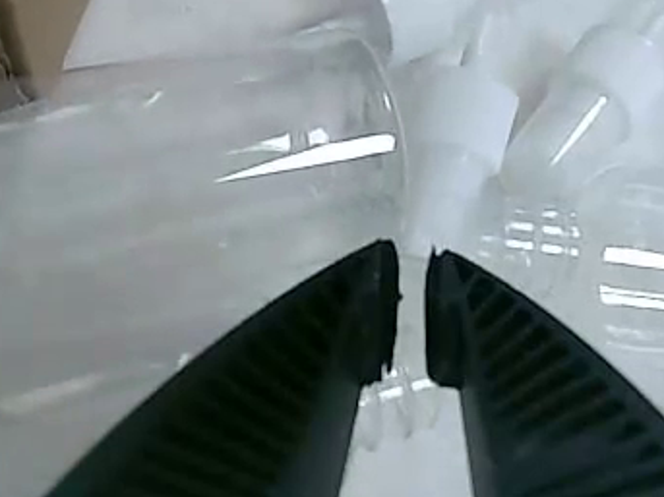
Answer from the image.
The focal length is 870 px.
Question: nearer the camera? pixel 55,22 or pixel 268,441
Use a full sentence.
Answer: Between pixel 55,22 and pixel 268,441, the one that comes first in depth is pixel 268,441.

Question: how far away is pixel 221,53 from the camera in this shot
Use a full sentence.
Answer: The estimated depth of pixel 221,53 from the camera is 7.7 inches.

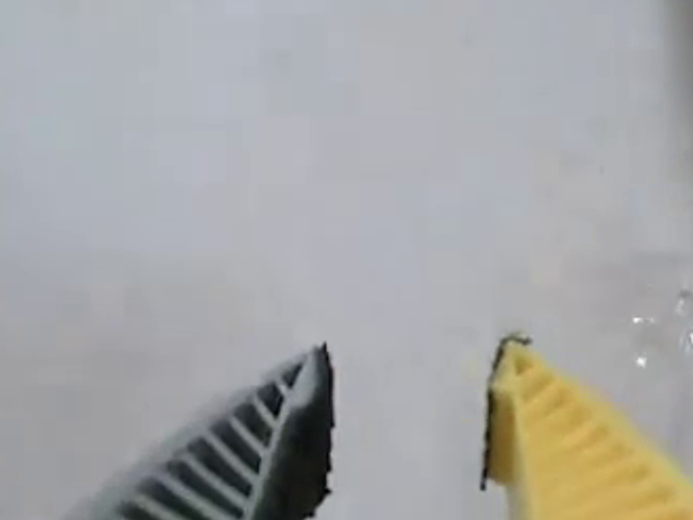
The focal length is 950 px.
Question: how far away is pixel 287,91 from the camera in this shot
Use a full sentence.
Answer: The estimated depth of pixel 287,91 from the camera is 12.3 inches.

